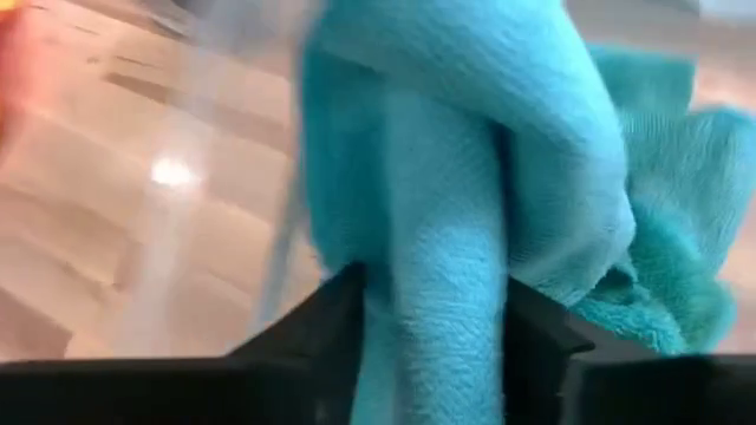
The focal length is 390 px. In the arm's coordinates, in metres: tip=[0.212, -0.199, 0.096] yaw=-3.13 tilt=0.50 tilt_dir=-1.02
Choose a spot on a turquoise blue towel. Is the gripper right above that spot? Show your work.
Turquoise blue towel: at (474, 213)
Going straight down, the gripper lands at: (421, 278)
Offset right in the image ≈ 0.016 m
Offset up in the image ≈ 0.017 m
Image right, in the arm's axes = (cos(yaw), sin(yaw)) = (cos(-3.13), sin(-3.13)) = (-1.000, -0.012)
Image up, in the arm's axes = (-sin(yaw), cos(yaw)) = (0.012, -1.000)
Move = offset right × image right + offset up × image up = 0.016 × (-1.000, -0.012) + 0.017 × (0.012, -1.000) = (-0.016, -0.017) m
Goal = tip + move = (0.212, -0.199) + (-0.016, -0.017) = (0.196, -0.216) m
Distance to move = √((-0.016)² + (-0.017)²) = 0.023 m
Lined up (within 0.02 m)? 0.023 ≥ 0.02, so no
